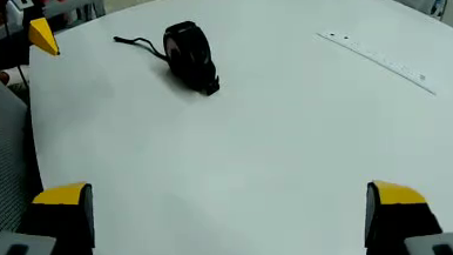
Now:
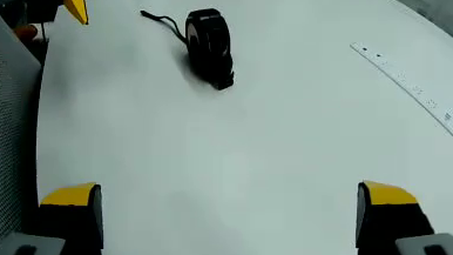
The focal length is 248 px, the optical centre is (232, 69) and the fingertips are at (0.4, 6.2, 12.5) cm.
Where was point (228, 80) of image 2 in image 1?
[214, 85]
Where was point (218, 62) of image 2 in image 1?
[202, 70]
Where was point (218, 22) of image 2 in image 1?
[196, 33]
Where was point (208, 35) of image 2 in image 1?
[188, 46]
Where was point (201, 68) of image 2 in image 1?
[186, 78]
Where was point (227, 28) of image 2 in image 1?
[204, 37]
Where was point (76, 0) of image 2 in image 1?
[44, 32]
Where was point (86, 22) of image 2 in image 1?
[58, 53]
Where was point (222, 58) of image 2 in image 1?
[205, 65]
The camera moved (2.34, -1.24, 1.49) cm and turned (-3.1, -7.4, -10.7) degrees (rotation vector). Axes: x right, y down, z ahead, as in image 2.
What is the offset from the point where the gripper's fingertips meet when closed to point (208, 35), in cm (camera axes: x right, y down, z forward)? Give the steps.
Same point in image 1: (188, 46)
Lens distortion: small
Without the rotation = (188, 46) rotated by (3.1, 7.4, 10.7) degrees = (226, 28)
Disparity in x = 226 - 208 = 18 px
Pixels from centre = 226 - 232 = -6 px
Depth = (focal length * move right - pixels from centre * move ahead) / disparity = (248 * 2.34 - (-6) * 1.49) / 18 = (580.32 - (-8.94)) / 18 = 589.26 / 18 = 32.7 cm
Right of the camera = (x - centre x) * depth / focal length = (208 - 232) * 32.7 / 248 = -3.2 cm
Down from the camera = (y - centre y) * depth / focal length = (35 - 69) * 32.7 / 248 = -4.5 cm
Offset = (right, down, depth) - fingertips = (-3.2, -4.5, 32.7) - (0.4, 6.2, 12.5) = (-3.6, -10.7, 20.2) cm
Between the fingers? no
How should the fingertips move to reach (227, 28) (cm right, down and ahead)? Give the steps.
Same point in image 1: (204, 37)
Lens distortion: small
Without the rotation = (204, 37) rotated by (3.1, 7.4, 10.7) degrees = (244, 22)
Disparity in x = 244 - 227 = 17 px
Pixels from centre = 244 - 232 = 12 px
Depth = (focal length * move right - pixels from centre * move ahead) / disparity = (248 * 2.34 - 12 * 1.49) / 17 = (580.32 - 17.88) / 17 = 562.44 / 17 = 33.1 cm
Right of the camera = (x - centre x) * depth / focal length = (227 - 232) * 33.1 / 248 = -0.7 cm
Down from the camera = (y - centre y) * depth / focal length = (28 - 69) * 33.1 / 248 = -5.5 cm
Offset = (right, down, depth) - fingertips = (-0.7, -5.5, 33.1) - (0.4, 6.2, 12.5) = (-1.1, -11.7, 20.6) cm
Between the fingers? no
